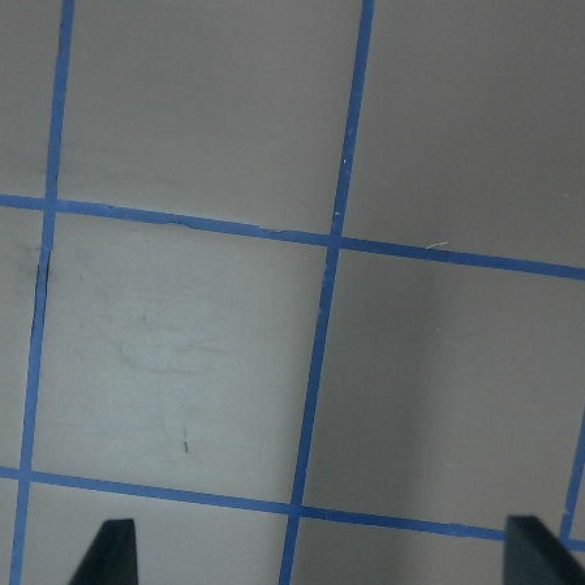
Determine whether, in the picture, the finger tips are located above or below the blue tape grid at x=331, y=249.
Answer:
In the picture, the finger tips are below the blue tape grid at x=331, y=249.
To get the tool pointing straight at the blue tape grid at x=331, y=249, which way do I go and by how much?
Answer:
Roughly 4.0 cm right and 7.5 cm up.
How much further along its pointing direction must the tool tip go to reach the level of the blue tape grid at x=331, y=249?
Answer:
Something like 35.8 cm.
